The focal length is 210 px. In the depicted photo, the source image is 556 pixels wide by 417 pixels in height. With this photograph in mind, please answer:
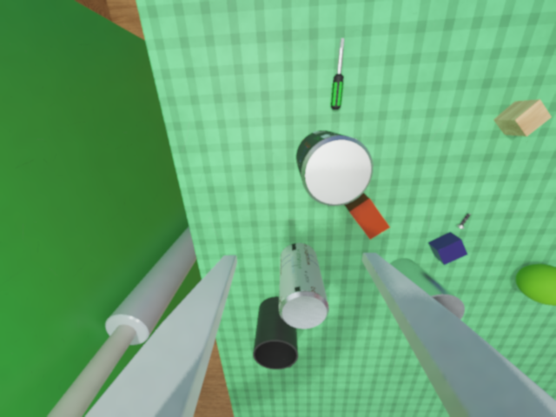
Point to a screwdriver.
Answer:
[338,80]

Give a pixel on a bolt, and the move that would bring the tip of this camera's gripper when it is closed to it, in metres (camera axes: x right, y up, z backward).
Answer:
[463, 221], offset (0.290, 0.008, -0.219)

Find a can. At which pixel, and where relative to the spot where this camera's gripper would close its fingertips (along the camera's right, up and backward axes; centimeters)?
[334, 167], offset (4.4, 7.1, -8.6)

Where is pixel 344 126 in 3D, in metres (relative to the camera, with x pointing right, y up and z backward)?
(0.094, 0.116, -0.302)

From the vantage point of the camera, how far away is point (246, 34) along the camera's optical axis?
26.3cm

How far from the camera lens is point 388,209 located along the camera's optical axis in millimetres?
350

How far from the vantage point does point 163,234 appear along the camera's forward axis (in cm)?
67.6

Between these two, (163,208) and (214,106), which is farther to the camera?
(163,208)

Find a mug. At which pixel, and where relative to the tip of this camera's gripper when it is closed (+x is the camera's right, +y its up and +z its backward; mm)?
(274,332), offset (-19, -177, -227)

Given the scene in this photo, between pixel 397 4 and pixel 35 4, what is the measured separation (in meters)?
0.545

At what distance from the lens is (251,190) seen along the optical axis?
0.342 metres

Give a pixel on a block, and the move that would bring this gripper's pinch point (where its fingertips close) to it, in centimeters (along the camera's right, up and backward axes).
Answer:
(367, 215), offset (11.5, 1.9, -17.3)

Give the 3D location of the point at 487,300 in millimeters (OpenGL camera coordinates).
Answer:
(413, -181, -420)

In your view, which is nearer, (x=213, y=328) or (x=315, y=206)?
(x=213, y=328)

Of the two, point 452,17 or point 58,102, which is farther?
point 58,102

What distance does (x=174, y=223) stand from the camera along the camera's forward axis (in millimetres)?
741

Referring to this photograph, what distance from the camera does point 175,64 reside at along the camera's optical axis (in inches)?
10.92

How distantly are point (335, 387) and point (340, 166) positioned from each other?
60.4cm

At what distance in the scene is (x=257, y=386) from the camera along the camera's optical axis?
0.548 metres

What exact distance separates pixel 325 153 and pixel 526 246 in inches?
17.09

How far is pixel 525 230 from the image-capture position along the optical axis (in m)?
0.359

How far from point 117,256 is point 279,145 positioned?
45.8cm
